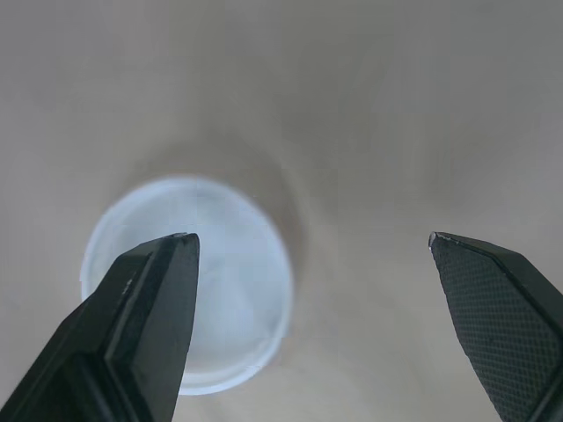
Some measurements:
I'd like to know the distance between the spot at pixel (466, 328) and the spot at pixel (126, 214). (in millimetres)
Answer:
113 mm
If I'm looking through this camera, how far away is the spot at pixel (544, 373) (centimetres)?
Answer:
6.0 cm
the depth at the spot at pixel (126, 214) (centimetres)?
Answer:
12.6 cm
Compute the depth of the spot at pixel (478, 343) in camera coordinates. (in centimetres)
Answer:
7.9 cm
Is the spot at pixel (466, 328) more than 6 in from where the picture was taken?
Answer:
no
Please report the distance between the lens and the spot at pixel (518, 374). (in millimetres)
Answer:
66 mm
